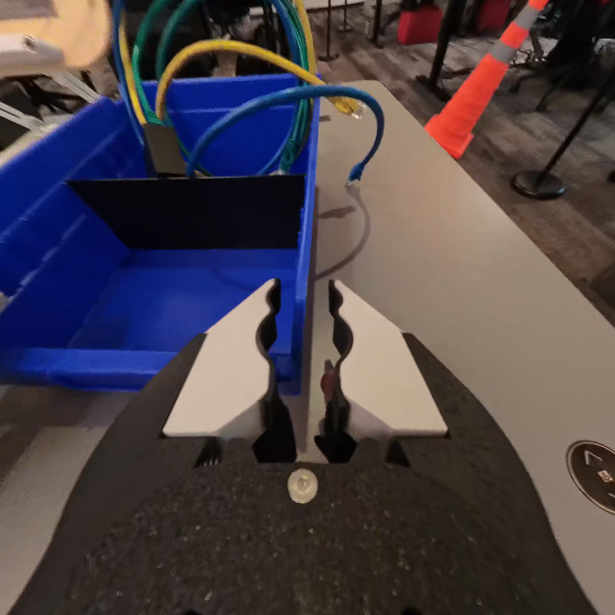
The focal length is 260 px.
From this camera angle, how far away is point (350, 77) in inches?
101.68

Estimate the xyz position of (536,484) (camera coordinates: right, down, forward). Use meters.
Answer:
(0.126, 0.097, 0.142)

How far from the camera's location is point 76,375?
138mm

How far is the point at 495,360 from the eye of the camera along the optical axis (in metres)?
0.18

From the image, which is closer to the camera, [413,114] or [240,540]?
[240,540]

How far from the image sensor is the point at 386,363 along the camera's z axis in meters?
0.08

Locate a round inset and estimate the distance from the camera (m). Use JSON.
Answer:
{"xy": [592, 472], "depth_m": 0.143}

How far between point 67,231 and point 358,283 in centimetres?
24.4

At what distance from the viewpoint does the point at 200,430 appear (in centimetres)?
6.3

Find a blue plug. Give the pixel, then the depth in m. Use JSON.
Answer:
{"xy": [356, 171], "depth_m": 0.266}

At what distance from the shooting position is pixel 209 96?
0.871ft

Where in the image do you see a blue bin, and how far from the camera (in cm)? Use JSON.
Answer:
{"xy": [40, 186], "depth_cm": 19.1}

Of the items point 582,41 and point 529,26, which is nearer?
point 529,26

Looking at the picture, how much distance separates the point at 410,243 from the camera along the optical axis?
25.7 centimetres

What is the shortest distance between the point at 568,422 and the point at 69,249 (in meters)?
0.37

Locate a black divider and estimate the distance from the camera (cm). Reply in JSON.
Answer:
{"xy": [199, 213], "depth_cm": 22.3}

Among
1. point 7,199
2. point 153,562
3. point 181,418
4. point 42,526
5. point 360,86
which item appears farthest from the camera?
point 360,86

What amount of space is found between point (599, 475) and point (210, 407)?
21.2 centimetres

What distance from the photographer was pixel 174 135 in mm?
218

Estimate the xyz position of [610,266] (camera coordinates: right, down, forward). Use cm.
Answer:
(110.3, -14.8, 94.1)

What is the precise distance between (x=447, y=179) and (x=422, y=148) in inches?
3.35

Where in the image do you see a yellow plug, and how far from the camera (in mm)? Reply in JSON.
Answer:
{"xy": [346, 106], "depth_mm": 192}

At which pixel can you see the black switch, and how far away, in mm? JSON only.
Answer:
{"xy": [163, 150], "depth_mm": 212}
